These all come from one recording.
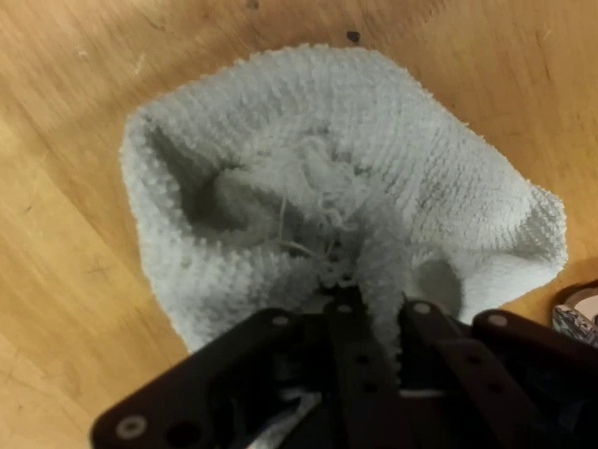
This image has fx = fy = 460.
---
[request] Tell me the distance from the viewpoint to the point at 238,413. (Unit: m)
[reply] about 0.105 meters
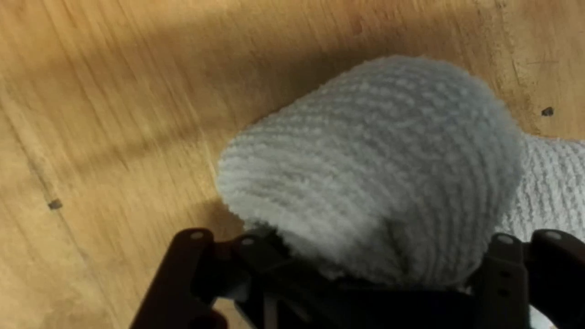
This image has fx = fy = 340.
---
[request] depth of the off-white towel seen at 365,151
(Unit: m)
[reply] about 0.112 meters
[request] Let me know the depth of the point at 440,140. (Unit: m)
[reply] about 0.110 meters
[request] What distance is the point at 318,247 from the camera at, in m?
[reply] about 0.115 meters
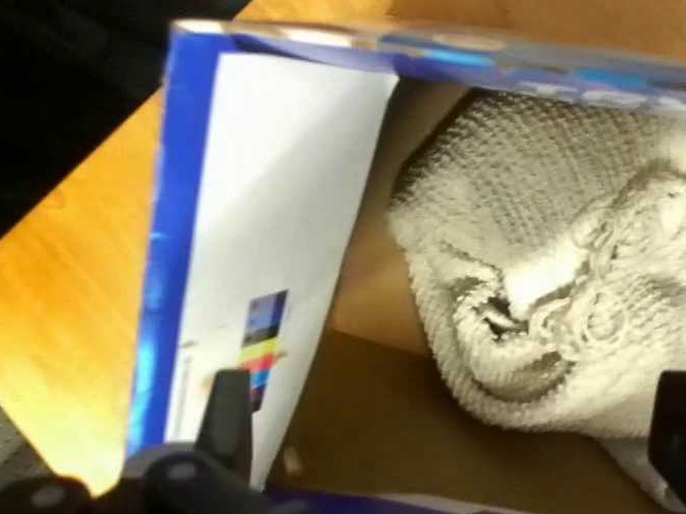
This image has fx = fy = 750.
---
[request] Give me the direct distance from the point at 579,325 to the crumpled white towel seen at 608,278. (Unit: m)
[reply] about 0.025 meters
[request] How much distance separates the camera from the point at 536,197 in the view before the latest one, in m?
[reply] about 0.143 meters
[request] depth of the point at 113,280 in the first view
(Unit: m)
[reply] about 0.240 meters
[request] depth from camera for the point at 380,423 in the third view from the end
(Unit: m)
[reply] about 0.077 meters
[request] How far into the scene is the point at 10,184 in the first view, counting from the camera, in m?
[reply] about 0.212 meters
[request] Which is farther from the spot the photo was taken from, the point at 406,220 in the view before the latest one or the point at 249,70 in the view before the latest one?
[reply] the point at 249,70 in the view before the latest one
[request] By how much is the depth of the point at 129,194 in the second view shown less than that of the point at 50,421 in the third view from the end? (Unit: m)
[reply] 0.118 meters
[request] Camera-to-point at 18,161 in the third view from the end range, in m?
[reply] about 0.208 meters
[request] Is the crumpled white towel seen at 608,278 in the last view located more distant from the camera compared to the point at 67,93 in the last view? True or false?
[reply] false
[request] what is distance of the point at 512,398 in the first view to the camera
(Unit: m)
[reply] about 0.087 meters
